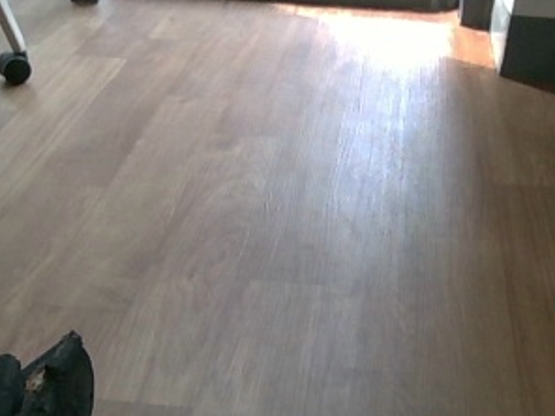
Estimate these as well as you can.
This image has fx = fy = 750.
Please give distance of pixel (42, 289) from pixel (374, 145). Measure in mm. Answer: 535 mm
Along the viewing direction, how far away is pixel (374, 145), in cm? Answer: 115.1 cm
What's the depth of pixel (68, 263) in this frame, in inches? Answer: 36.3 in
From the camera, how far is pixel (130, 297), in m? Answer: 0.866 m
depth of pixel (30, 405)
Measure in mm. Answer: 84 mm
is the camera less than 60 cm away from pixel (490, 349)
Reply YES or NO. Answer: NO
